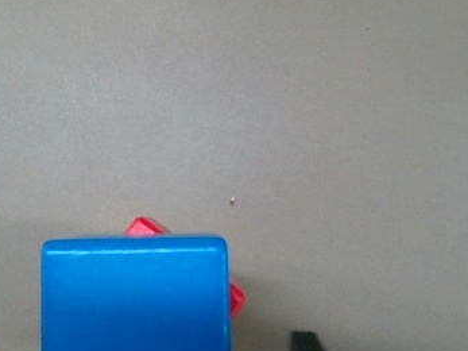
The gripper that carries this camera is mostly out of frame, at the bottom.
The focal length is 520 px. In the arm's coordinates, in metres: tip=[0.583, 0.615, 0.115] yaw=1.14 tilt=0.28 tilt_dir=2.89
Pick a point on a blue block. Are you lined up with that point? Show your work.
Blue block: at (134, 331)
Spot straight below the gripper: (145, 346)
Offset right in the image ≈ 0.002 m
Offset up in the image ≈ 0.011 m
Image right, in the arm's axes = (cos(yaw), sin(yaw)) = (cos(1.14), sin(1.14)) = (0.418, 0.909)
Image up, in the arm's axes = (-sin(yaw), cos(yaw)) = (-0.909, 0.418)
Move = offset right * image right + offset up * image up = 0.002 * (0.418, 0.909) + 0.011 * (-0.909, 0.418) = (-0.009, 0.006) m
Target = tip + move = (0.583, 0.615) + (-0.009, 0.006) = (0.574, 0.621) m
Distance to move = sqrt((-0.009)^2 + 0.006^2) = 0.011 m
Lined up (within 0.02 m)? 0.011 < 0.02, so yes
